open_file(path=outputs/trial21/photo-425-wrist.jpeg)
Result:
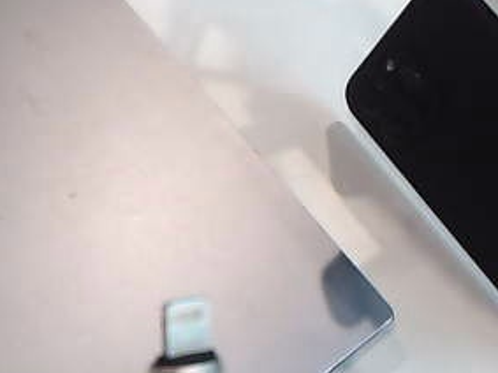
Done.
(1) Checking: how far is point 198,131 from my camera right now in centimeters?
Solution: 34.0
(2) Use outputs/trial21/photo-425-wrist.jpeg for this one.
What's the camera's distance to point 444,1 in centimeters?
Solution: 33.0
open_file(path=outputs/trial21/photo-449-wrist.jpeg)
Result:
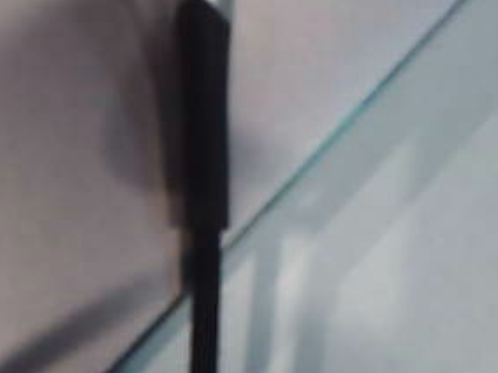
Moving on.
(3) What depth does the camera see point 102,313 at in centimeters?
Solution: 9.6
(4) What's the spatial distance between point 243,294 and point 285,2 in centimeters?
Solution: 4.1
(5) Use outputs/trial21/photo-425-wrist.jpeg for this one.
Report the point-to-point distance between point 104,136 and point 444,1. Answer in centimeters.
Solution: 14.7
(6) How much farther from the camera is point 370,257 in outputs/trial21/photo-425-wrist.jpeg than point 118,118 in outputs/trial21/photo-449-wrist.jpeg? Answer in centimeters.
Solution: 25.9
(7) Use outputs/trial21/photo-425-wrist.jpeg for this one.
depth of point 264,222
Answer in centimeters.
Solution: 32.5
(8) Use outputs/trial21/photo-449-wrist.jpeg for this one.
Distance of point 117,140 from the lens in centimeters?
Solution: 10.0
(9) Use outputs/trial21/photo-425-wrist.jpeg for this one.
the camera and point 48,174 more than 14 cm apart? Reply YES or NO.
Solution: YES
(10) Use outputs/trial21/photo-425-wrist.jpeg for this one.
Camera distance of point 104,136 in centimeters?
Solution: 32.1
